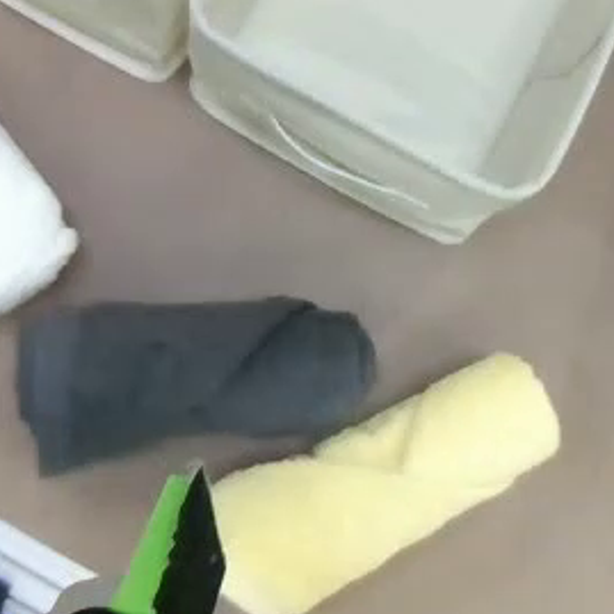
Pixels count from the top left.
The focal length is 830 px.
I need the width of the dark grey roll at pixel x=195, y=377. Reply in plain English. About 76mm.
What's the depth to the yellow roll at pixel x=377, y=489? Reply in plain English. That's 458mm.
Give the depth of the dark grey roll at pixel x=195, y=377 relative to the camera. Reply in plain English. Maybe 444mm.
